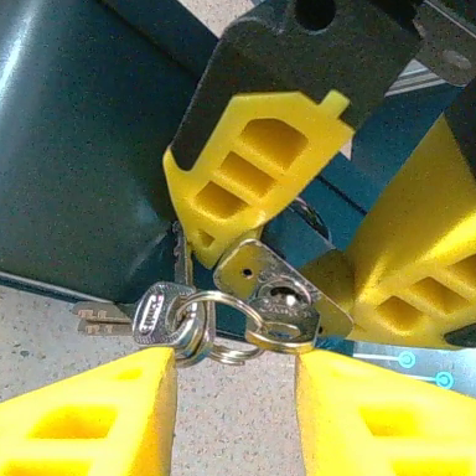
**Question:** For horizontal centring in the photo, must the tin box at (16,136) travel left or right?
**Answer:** right

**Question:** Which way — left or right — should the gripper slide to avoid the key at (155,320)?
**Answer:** right

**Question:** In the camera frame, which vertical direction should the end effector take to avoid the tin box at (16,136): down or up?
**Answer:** down

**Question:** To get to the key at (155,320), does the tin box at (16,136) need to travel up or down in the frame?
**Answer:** down

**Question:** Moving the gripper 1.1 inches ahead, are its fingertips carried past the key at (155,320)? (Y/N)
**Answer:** Y

